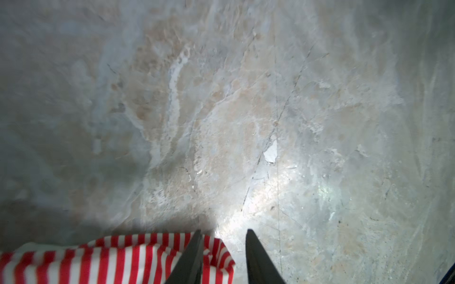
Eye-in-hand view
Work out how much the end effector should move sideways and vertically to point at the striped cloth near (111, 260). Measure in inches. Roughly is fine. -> Lining up the fingers on the striped cloth near (111, 260) means moving them 3 inches left and 1 inch down.
